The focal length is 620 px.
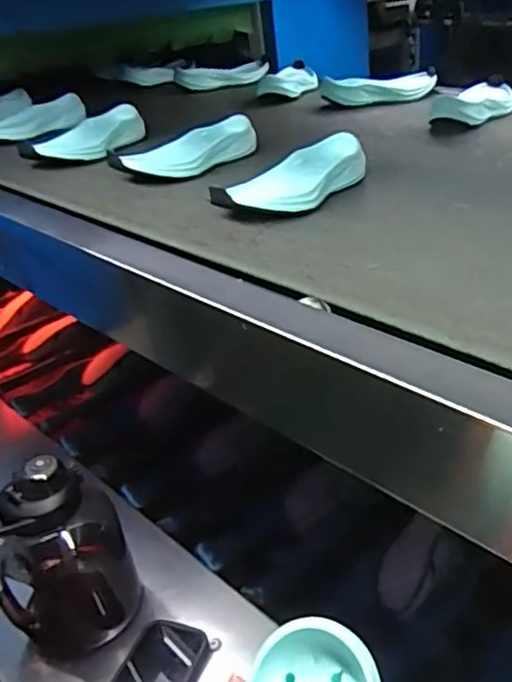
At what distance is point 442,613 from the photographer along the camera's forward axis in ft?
2.326

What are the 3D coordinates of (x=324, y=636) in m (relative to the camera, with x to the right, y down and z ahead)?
(0.037, 0.153, 0.313)

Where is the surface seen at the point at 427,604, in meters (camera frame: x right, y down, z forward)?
(0.210, 0.320, 0.719)

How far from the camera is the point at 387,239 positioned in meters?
0.544

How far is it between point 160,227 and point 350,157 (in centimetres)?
21.3

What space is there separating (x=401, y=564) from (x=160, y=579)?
30.1 cm

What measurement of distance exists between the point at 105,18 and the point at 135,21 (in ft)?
0.207

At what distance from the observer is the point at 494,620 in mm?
681

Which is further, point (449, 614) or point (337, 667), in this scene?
point (449, 614)

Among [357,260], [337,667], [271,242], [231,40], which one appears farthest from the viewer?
[231,40]

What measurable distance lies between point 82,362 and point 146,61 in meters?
0.664

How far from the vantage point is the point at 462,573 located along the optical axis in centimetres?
71.3

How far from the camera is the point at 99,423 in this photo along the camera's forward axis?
49.08 inches

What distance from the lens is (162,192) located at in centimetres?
76.4

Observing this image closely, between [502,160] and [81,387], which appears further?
[81,387]

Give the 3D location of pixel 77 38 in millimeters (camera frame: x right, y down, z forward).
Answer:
(-275, -482, 1083)

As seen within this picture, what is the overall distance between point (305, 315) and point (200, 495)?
0.659 m

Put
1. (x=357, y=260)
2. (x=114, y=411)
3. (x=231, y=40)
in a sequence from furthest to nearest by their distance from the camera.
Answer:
(x=231, y=40) > (x=114, y=411) > (x=357, y=260)

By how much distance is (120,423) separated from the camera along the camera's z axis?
47.99 inches

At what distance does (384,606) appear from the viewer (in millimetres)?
734

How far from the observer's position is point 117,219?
68.6cm

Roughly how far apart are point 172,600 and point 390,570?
10.69 inches

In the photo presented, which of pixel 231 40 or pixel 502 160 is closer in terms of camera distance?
pixel 502 160
